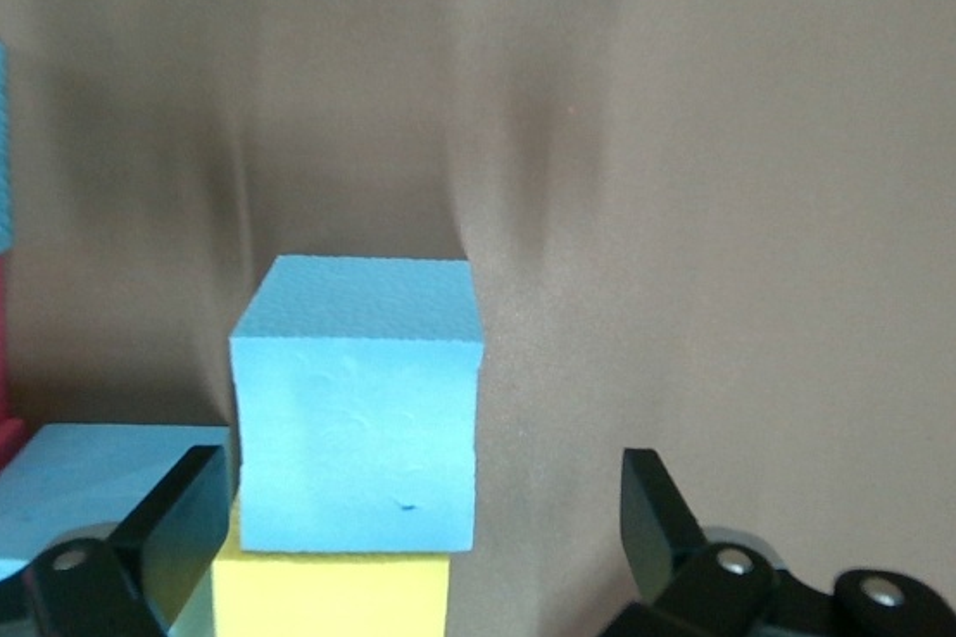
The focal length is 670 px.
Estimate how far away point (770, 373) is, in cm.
23.4
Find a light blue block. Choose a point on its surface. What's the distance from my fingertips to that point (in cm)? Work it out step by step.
Where the fingertips would meet: at (424, 486), depth ≈ 16.4 cm
Light blue block: at (354, 351), depth ≈ 15.0 cm
Ahead = object depth - fingertip depth = 15.0 - 16.4 = -1.4 cm
Right of the fingertips ≈ -1.5 cm
Down from the fingertips ≈ -3.6 cm
Straight-line distance = √(ahead² + right² + down²) = √((-1.4)² + (-1.5)² + (-3.6)²) = 4.1 cm
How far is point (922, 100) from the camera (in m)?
0.211
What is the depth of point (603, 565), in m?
0.252
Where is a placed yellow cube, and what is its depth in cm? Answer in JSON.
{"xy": [271, 596], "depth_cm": 15.8}
